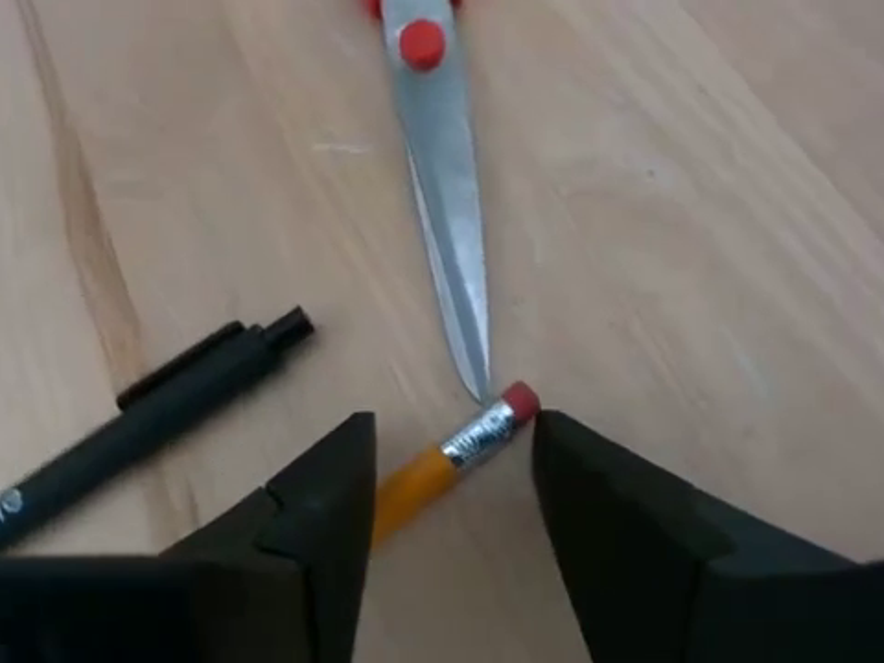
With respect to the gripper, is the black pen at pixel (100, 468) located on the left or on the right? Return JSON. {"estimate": "left"}
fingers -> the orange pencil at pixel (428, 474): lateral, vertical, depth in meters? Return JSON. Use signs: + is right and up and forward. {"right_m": -0.005, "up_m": -0.001, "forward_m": -0.012}
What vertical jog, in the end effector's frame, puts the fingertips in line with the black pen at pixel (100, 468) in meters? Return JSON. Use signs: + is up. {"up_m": -0.003}
